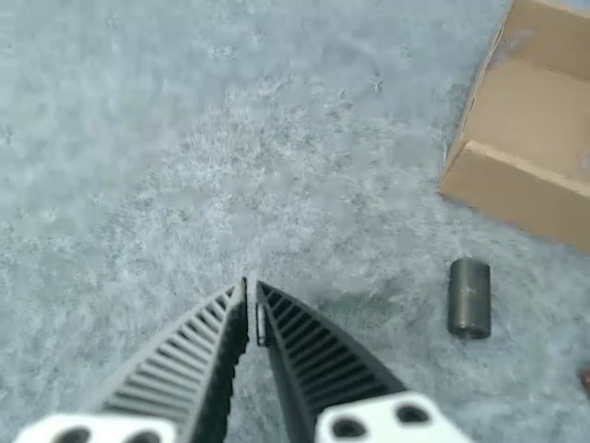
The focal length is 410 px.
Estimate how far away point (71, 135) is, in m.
0.245
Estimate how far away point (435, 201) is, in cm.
22.4
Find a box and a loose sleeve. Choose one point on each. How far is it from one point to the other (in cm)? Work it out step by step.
Box: pixel (516, 188), depth ≈ 21.0 cm
Loose sleeve: pixel (470, 298), depth ≈ 18.8 cm
Offset across the image ≈ 6.1 cm
Depth offset = 21.0 − 18.8 = 2.2 cm
Distance = √(offset across the image² + depth offset²) = √(6.1² + 2.2²) = 6.5 cm
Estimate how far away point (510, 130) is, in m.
0.268
